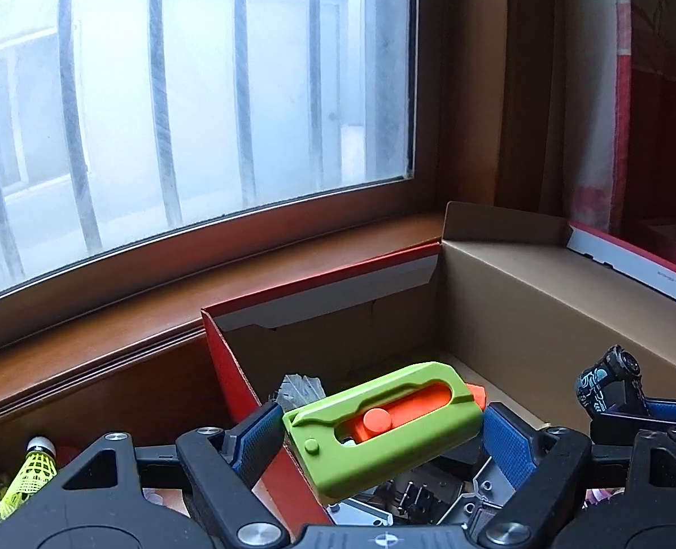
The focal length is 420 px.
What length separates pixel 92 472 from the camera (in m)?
0.079

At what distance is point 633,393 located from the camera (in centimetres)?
14.6

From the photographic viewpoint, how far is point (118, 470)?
3.10 inches

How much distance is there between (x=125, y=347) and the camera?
1.016 ft

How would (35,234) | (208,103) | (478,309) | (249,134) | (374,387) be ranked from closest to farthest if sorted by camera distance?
(374,387)
(478,309)
(35,234)
(208,103)
(249,134)

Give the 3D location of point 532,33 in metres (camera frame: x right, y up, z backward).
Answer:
(0.238, 0.318, -0.439)

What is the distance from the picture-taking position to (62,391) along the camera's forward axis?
0.272 metres

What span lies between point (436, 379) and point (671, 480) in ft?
0.318

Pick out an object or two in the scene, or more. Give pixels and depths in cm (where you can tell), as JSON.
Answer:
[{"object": "shuttlecock", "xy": [33, 473]}, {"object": "cardboard box", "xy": [524, 310], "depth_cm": 33.2}]

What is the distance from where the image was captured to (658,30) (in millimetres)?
431

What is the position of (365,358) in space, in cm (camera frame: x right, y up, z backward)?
(2.7, -8.2, -40.9)

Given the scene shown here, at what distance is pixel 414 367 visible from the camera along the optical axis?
15.8cm

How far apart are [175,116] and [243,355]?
0.338 meters

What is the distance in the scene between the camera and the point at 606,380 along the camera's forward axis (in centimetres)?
15.7

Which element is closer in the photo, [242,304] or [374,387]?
[374,387]

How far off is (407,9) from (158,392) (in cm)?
51.6

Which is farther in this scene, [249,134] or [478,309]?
[249,134]

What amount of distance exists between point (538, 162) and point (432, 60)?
0.204m
